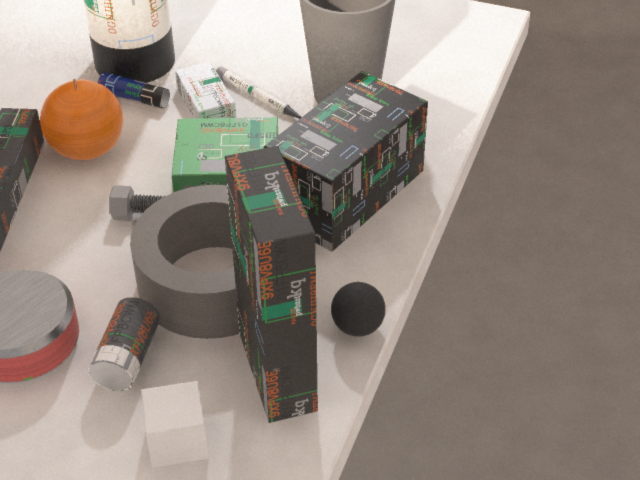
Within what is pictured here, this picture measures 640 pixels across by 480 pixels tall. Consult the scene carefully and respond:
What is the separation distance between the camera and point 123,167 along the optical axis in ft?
3.262

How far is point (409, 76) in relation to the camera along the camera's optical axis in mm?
1085

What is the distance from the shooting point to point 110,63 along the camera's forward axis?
1.067m

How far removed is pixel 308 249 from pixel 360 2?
40.7cm

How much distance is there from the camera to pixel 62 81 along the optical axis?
3.556 ft

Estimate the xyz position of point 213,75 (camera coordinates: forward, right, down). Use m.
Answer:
(1.053, -0.096, -0.148)

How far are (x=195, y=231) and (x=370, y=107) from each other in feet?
0.558

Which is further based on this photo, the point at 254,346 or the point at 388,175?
the point at 388,175

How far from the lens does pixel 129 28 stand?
3.401 ft

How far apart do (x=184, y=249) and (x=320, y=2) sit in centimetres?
26.9

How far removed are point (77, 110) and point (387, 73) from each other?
0.297 m

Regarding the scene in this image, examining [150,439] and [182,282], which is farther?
[182,282]

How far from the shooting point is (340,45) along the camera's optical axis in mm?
984

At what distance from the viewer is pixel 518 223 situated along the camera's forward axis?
216.4 centimetres

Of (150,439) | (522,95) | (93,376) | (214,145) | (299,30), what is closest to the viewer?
(150,439)

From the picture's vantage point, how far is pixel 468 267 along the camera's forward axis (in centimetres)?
208.2

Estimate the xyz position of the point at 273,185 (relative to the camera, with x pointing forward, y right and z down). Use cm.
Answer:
(71.7, -2.9, -3.3)
